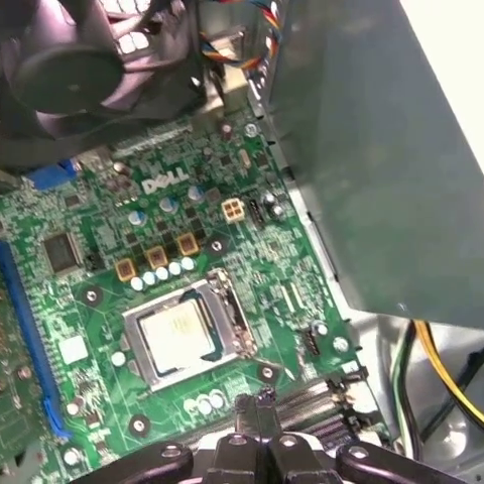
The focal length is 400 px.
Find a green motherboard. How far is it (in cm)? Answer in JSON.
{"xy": [171, 277], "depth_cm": 22.3}
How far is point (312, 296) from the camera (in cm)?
22.4
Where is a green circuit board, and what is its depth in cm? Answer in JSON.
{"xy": [137, 197], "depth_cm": 22.9}
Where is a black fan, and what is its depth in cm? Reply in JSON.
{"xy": [32, 83], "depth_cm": 12.6}
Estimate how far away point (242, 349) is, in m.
0.217
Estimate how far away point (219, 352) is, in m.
0.213
